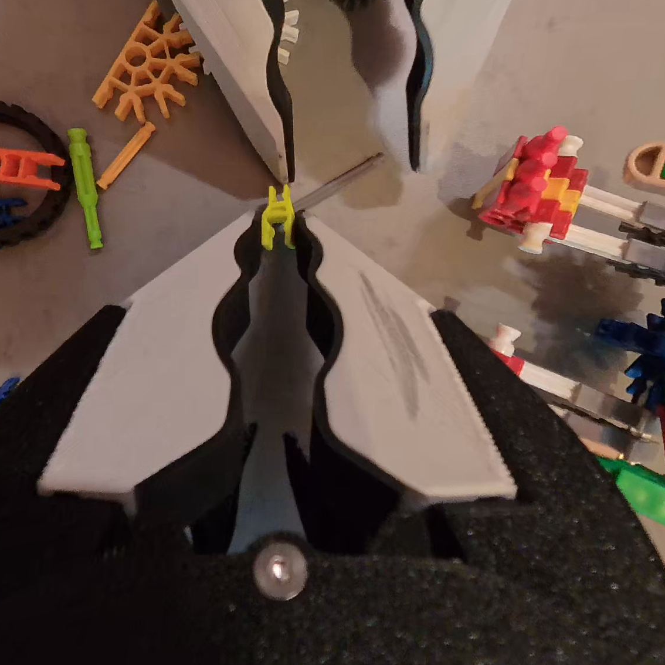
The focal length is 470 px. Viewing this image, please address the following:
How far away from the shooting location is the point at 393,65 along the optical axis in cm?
15.2

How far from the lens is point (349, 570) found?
5.6cm

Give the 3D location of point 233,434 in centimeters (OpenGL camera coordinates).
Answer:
(-1.6, -1.5, -7.3)

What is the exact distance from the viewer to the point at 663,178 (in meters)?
0.103

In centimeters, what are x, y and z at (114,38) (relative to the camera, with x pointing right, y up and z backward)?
(-7.1, 9.4, -13.4)

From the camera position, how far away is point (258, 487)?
157 mm

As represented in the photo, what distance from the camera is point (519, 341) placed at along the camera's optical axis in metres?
0.170

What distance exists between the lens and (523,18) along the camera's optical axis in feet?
0.522

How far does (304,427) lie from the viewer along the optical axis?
6.20 inches

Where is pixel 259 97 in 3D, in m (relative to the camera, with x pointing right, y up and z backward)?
(-0.020, 0.062, -0.114)

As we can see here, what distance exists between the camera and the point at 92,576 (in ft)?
0.171

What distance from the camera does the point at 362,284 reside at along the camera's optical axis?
0.339 feet
